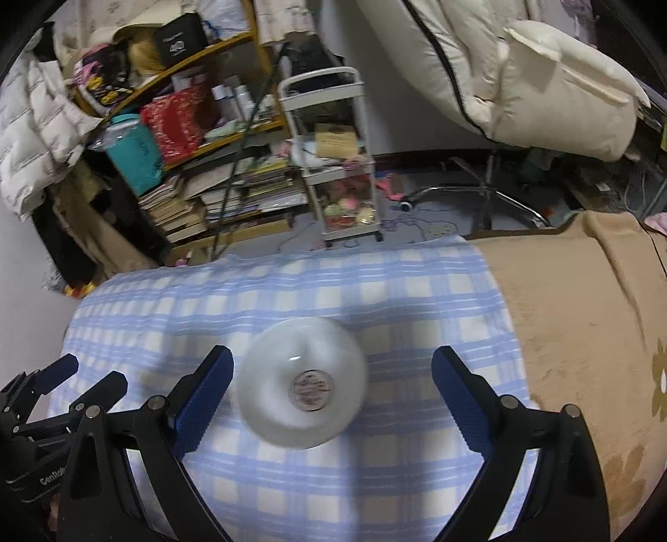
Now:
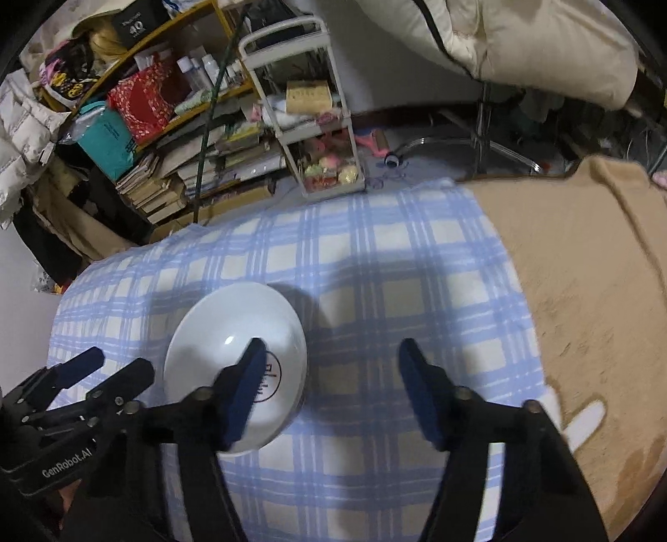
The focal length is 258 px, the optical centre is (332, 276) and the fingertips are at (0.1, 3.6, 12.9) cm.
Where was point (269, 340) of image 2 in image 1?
[322, 363]
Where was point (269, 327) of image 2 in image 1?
[325, 353]
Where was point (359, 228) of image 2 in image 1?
[393, 278]
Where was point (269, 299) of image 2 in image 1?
[319, 330]
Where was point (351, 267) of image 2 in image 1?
[386, 309]
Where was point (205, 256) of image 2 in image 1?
[256, 289]
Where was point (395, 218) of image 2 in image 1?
[421, 271]
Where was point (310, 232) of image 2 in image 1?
[351, 278]
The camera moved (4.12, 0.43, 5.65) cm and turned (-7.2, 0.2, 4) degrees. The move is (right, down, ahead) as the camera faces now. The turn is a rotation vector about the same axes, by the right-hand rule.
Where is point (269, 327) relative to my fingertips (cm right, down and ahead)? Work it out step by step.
Same point in image 1: (325, 353)
Lens distortion: small
Without the rotation = (325, 353) rotated by (7.2, -0.2, -4) degrees = (328, 319)
Disparity in x = 328 − 269 = 59 px
Pixels from centre = 328 − 332 = -4 px
Depth = (focal length × move right − pixels from centre × move ahead) ÷ disparity = (258 × 4.12 − (-4) × 5.65) ÷ 59 = (1062.96 − (-22.6)) ÷ 59 = 1085.56 ÷ 59 = 18.4 cm
Right of the camera ≈ -4.6 cm
Down from the camera ≈ 3.8 cm
From the fingertips = (right, down, depth) − fingertips = (-4.6, 3.8, 18.4) − (0.1, 3.6, 12.9) = (-4.7, 0.2, 5.5) cm
Between the fingers? no
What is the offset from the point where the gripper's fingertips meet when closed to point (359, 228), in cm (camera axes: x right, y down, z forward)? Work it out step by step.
Same point in image 1: (393, 278)
Lens distortion: small
Without the rotation = (393, 278) rotated by (7.2, -0.2, -4) degrees = (391, 241)
Disparity in x = 391 − 359 = 32 px
Pixels from centre = 391 − 332 = 59 px
Depth = (focal length × move right − pixels from centre × move ahead) ÷ disparity = (258 × 4.12 − 59 × 5.65) ÷ 32 = (1062.96 − 333.35) ÷ 32 = 729.61 ÷ 32 = 22.8 cm
Right of the camera = (x − centre x) × depth ÷ focal length = (359 − 332) × 22.8 ÷ 258 = 2.4 cm
Down from the camera = (y − centre y) × depth ÷ focal length = (228 − 276) × 22.8 ÷ 258 = -4.2 cm
From the fingertips = (right, down, depth) − fingertips = (2.4, -4.2, 22.8) − (0.1, 3.6, 12.9) = (2.3, -7.8, 9.9) cm
Between the fingers? no
